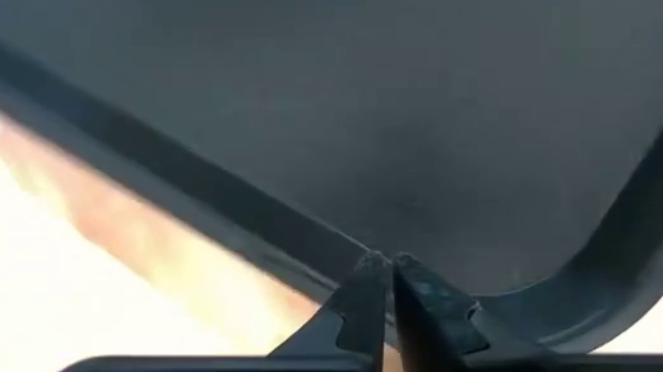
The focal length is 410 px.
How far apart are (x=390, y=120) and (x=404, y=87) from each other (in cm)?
1.4

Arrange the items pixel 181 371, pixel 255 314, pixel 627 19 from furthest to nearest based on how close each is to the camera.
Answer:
pixel 255 314, pixel 627 19, pixel 181 371

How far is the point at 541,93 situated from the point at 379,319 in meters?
0.124

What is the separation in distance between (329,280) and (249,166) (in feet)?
0.186

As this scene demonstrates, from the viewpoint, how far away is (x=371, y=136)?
164mm

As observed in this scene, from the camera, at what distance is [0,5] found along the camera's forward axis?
0.595ft

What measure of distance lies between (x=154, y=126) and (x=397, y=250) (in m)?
0.112

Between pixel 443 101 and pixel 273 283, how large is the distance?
103 millimetres

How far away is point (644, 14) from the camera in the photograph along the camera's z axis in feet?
0.474

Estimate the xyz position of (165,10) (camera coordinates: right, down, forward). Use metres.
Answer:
(-0.066, -0.070, 0.169)

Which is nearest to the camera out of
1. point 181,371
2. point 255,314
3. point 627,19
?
point 181,371

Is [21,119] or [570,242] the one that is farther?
[21,119]

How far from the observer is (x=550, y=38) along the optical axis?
0.150 metres

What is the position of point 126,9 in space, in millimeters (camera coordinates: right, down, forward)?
(-83, -71, 172)

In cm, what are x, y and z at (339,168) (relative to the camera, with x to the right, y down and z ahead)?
(0.4, -0.7, 16.6)

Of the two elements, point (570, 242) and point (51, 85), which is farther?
point (51, 85)

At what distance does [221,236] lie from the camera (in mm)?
172

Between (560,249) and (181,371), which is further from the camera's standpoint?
(560,249)

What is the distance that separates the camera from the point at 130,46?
0.572 ft

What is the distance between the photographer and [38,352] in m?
0.200

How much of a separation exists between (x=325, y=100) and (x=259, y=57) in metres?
0.031

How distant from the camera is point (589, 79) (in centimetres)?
14.9

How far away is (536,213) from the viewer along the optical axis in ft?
0.514
